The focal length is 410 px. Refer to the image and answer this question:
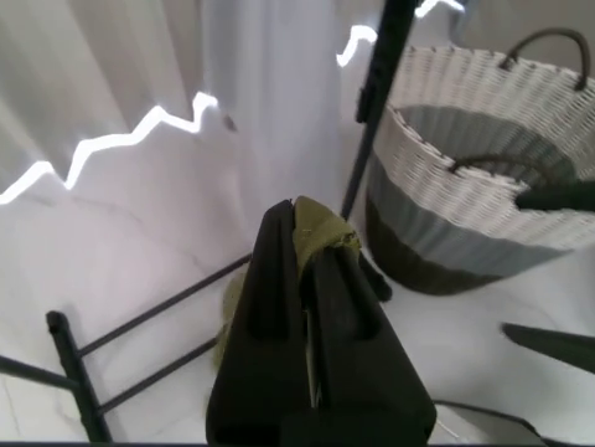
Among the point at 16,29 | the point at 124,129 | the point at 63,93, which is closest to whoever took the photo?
the point at 16,29

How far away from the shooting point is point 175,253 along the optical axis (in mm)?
1052

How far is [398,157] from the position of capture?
0.744 metres

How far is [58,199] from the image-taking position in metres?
1.111

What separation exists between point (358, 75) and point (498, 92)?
0.656 metres

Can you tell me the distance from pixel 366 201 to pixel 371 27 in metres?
0.850

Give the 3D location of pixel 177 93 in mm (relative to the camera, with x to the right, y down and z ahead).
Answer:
(-367, -396, 1206)

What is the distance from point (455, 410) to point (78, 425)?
0.768m

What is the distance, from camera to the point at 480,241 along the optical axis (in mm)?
777

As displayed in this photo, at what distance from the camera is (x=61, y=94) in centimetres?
100.4

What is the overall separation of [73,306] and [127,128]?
55.8 cm

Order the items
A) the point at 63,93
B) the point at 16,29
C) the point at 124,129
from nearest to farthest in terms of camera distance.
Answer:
the point at 16,29 → the point at 63,93 → the point at 124,129

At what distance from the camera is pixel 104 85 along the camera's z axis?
3.455 feet

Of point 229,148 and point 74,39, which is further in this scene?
point 229,148

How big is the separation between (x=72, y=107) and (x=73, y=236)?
0.354 metres

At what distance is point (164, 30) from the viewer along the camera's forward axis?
1035 mm

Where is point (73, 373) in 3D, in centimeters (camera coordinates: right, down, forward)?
(-50.5, 33.8, 86.1)

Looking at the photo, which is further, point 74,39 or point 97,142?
point 97,142

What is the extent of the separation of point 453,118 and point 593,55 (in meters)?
0.692

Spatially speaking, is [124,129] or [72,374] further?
[124,129]

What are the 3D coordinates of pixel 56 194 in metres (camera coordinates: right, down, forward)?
(-0.707, -0.085, 1.119)

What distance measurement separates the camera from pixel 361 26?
4.978 ft

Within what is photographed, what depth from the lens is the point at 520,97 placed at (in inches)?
34.31
